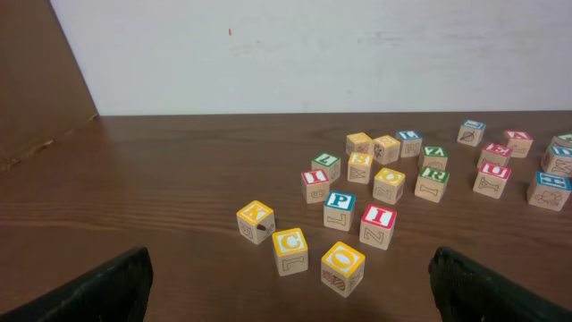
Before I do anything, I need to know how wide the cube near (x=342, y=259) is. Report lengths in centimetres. 4.0
